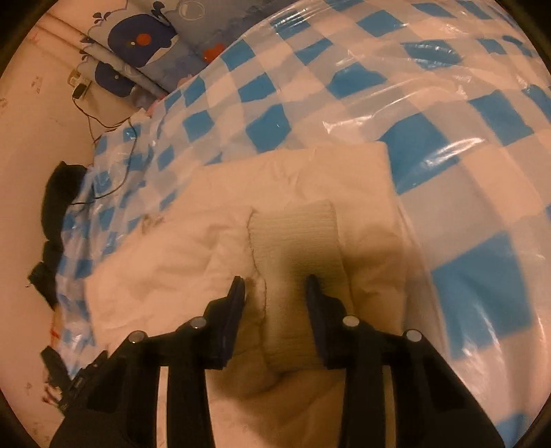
1. At which pixel can you see the checked sheet, and how far away, in centimetres?
column 413, row 103, 13.3 centimetres
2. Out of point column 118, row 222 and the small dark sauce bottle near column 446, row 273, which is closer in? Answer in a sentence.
No small dark sauce bottle in view, so I can't say.
